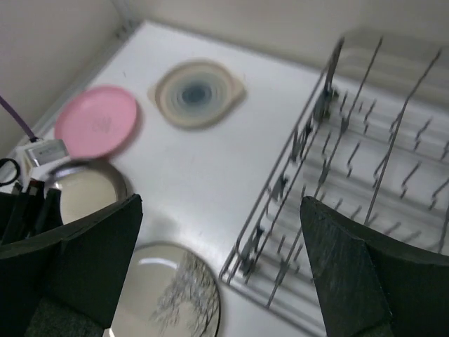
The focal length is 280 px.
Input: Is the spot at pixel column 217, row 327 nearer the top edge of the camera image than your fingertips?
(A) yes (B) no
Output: (B) no
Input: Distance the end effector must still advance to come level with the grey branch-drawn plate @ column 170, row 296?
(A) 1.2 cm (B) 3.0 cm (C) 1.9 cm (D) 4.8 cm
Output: (D) 4.8 cm
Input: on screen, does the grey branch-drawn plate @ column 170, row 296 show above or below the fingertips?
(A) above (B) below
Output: (B) below
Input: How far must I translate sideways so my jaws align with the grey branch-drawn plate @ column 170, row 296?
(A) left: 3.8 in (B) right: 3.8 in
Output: (A) left: 3.8 in
